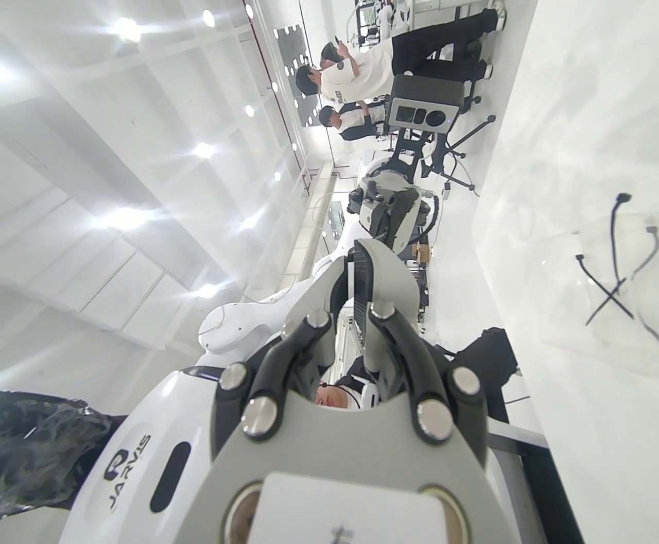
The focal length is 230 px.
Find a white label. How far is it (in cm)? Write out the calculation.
Location: (298, 509)
Endpoints: (257, 508), (443, 508)
Size in the image = 443 − 257 = 186 px
Actual size ≈ 3.7 cm
Distance = focal length × actual size / size in the image = 230 × 3.7 / 186 = 4.6 cm
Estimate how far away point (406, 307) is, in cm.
9.4
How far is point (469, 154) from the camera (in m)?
2.37
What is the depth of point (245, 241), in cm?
458.6
